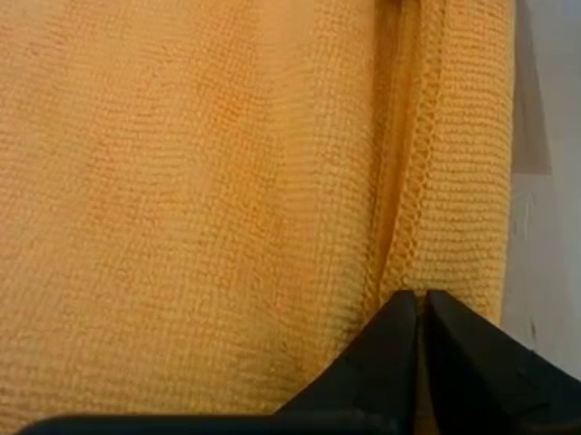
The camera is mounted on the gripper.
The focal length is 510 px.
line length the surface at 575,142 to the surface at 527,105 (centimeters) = 1.6
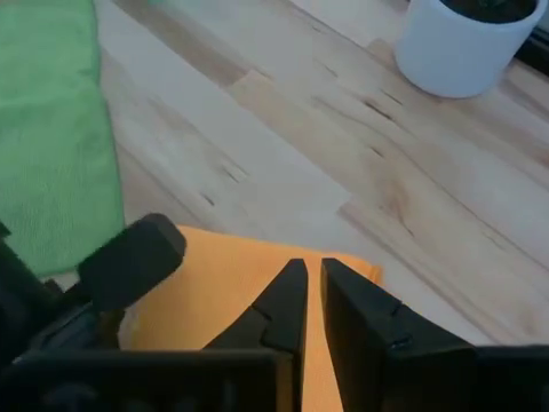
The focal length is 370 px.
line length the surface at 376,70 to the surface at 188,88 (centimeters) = 17.5
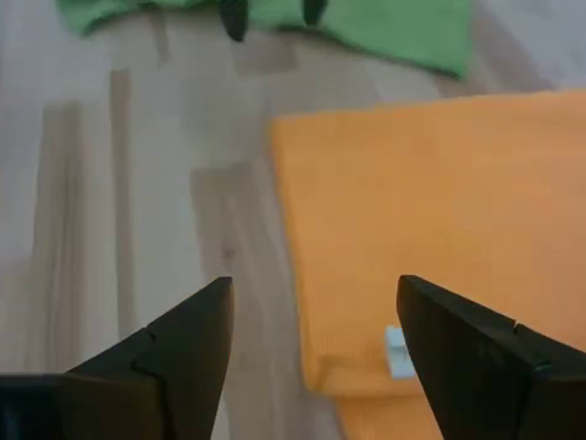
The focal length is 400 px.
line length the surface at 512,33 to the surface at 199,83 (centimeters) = 24.7
